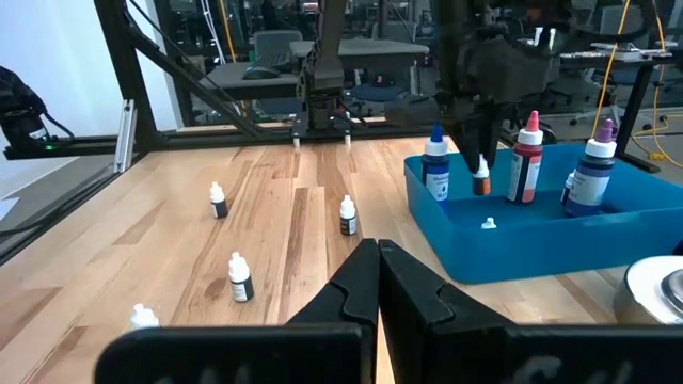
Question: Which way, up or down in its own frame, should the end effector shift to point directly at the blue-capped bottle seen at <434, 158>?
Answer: Down.

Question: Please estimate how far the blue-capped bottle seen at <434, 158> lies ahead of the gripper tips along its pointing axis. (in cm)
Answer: 31 cm forward.

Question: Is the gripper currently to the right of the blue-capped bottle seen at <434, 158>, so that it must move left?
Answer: no

